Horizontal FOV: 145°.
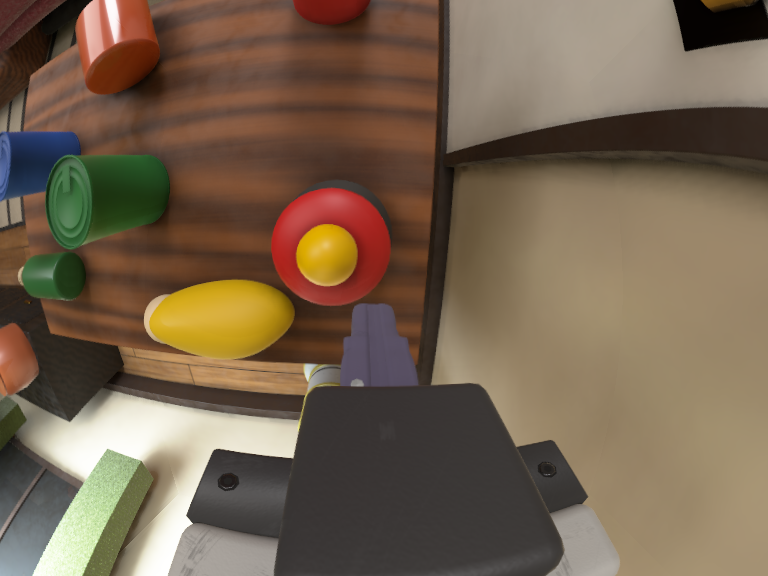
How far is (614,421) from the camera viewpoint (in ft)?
0.863

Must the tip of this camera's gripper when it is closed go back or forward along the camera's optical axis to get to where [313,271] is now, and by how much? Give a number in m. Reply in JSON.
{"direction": "forward", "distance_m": 0.034}

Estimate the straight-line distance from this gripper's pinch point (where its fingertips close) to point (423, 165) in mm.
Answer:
203

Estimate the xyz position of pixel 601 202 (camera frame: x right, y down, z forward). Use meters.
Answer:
(0.274, -0.108, 0.304)

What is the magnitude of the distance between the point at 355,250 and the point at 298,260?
0.041 m

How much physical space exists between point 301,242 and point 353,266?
0.041 m

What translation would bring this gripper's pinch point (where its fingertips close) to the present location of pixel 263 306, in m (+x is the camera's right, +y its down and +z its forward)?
(-0.112, 0.002, 0.115)

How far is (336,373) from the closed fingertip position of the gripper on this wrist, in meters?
0.683

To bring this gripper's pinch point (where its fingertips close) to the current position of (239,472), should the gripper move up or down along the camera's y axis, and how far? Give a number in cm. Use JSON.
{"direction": "down", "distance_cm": 2.2}

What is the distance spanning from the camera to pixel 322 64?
0.254 metres

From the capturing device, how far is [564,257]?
1.289ft

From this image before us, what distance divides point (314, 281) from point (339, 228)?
0.042 m

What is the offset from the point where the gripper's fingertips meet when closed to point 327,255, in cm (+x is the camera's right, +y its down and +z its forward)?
(-3.1, -3.8, 2.9)

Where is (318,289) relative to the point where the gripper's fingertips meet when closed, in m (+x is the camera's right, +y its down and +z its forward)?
(-0.045, -0.015, 0.068)

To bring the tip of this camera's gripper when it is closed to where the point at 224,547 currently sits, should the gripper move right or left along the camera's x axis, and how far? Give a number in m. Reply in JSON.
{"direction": "left", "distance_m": 0.020}

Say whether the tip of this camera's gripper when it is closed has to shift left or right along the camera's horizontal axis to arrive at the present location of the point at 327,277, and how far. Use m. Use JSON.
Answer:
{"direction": "left", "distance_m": 0.032}

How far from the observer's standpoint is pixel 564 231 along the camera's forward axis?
0.390 meters

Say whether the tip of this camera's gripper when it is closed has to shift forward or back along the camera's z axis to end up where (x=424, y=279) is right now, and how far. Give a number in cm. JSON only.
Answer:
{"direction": "forward", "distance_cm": 17.7}

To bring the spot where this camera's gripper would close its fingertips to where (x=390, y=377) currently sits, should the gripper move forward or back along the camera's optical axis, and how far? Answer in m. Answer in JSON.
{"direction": "back", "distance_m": 0.066}

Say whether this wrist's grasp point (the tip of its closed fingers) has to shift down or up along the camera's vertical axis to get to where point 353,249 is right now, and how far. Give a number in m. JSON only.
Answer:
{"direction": "up", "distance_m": 0.043}
